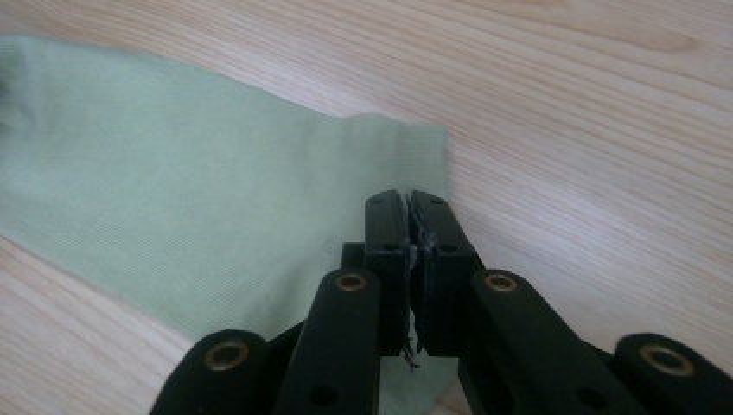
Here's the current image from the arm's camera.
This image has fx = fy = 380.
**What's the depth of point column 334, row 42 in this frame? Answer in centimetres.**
13

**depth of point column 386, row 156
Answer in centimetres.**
12

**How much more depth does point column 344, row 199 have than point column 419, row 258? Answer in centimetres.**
4

